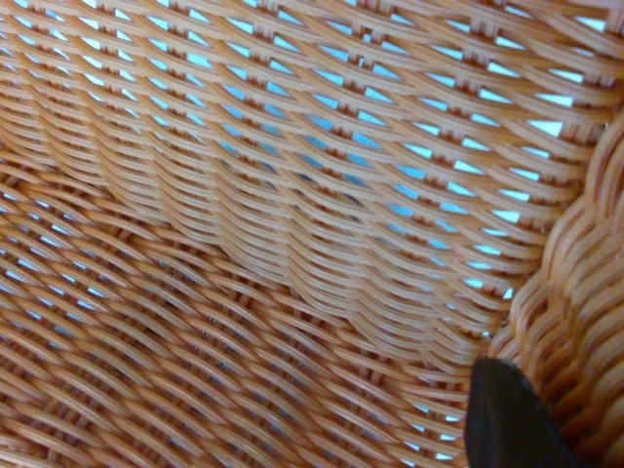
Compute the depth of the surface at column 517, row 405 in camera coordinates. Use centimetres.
10.3cm
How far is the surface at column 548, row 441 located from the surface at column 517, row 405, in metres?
0.011m
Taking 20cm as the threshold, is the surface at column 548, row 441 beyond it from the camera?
Nope
